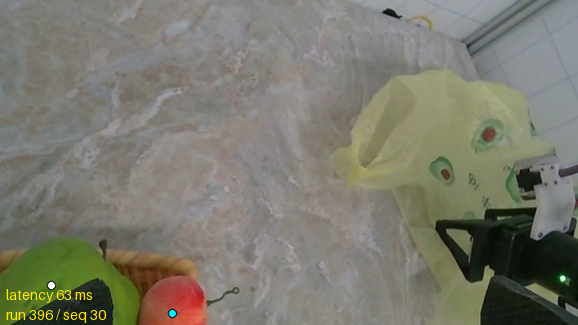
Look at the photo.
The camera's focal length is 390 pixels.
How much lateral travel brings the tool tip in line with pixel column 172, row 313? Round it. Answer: It comes to 0.07 meters left.
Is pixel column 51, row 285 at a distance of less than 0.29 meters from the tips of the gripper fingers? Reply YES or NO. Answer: YES
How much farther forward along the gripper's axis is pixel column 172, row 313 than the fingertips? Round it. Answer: Approx. 0.08 meters.
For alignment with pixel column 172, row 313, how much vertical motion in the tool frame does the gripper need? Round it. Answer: 0.10 meters down in the wrist view.
